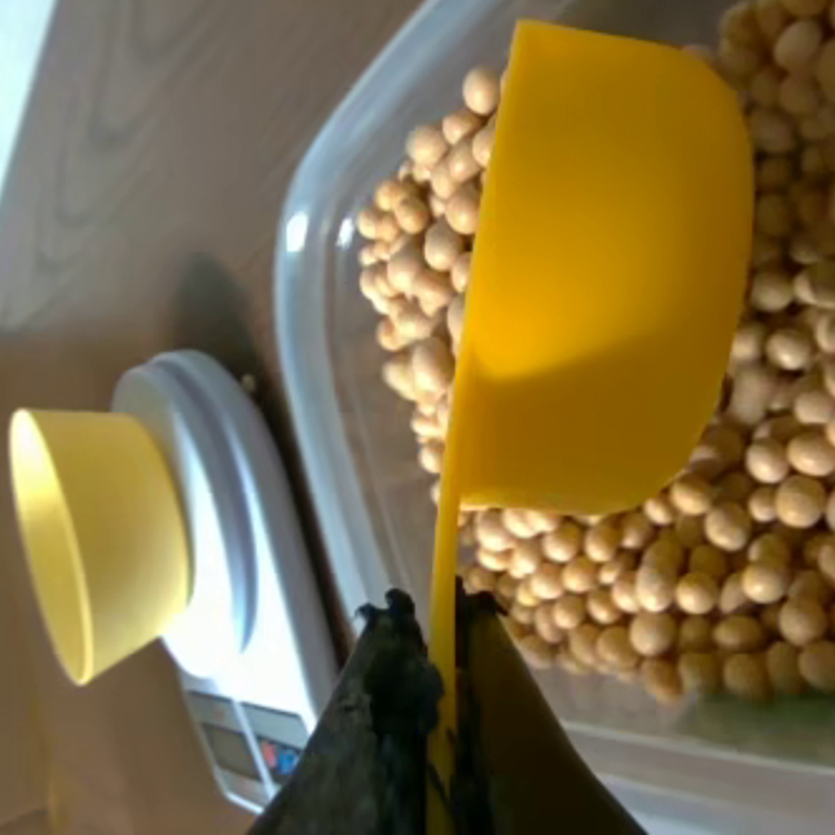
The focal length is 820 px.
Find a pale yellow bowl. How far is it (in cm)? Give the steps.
Location: (94, 481)
Edges: (73, 413), (132, 649)
Size in the image = √((132 - 73)² + (649 - 413)²) = 243 px
True size ≈ 9.8 cm
Depth = focal length × true size / size in the image = 820 × 9.8 / 243 = 33.1 cm
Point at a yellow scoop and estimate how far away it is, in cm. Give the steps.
Location: (612, 232)
Edges: (452, 395), (697, 436)
Size in the image = √((697 - 452)² + (436 - 395)²) = 248 px
True size ≈ 3.0 cm
Depth = focal length × true size / size in the image = 820 × 3.0 / 248 = 9.9 cm
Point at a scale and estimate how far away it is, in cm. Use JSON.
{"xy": [245, 637], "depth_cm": 33.3}
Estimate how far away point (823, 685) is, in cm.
10.4
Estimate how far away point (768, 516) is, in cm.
11.7
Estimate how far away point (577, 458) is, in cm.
9.7
